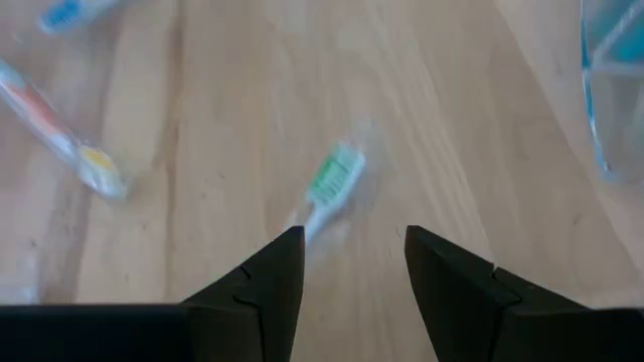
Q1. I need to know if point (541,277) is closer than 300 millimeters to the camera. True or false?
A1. True

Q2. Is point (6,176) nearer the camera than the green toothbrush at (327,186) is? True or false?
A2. False

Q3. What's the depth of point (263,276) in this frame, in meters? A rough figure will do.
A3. Approx. 0.07 meters

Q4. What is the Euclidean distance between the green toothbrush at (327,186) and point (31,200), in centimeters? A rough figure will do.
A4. Approx. 17 centimeters

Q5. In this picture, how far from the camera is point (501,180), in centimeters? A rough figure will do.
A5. Approx. 14 centimeters

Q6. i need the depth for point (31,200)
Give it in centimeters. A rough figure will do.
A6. Approx. 18 centimeters

